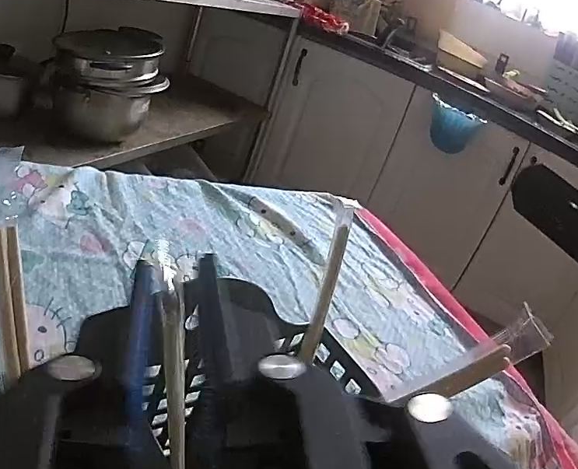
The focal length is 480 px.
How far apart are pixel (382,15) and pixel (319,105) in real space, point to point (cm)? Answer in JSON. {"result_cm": 42.7}
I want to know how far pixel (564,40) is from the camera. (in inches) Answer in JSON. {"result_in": 63.7}
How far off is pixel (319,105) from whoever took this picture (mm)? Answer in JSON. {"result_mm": 1529}
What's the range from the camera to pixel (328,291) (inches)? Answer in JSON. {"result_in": 10.2}
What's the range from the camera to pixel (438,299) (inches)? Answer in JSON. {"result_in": 23.2}
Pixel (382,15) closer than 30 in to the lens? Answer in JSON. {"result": false}
